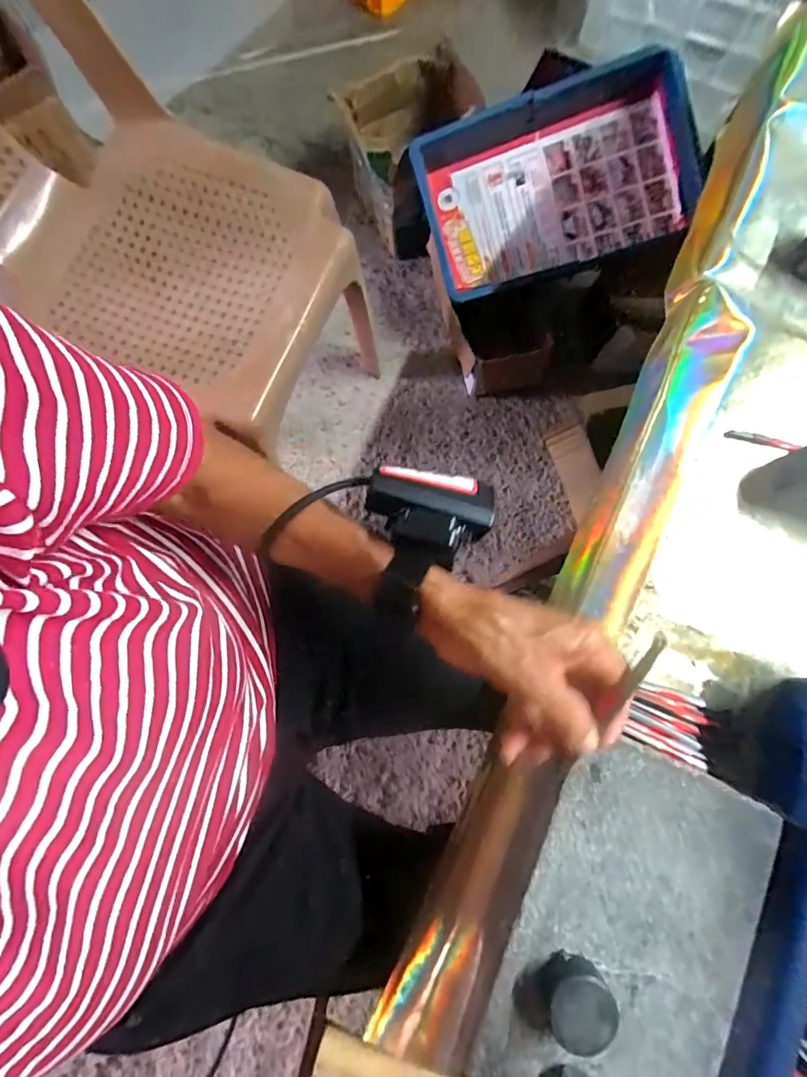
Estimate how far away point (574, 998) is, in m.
0.27
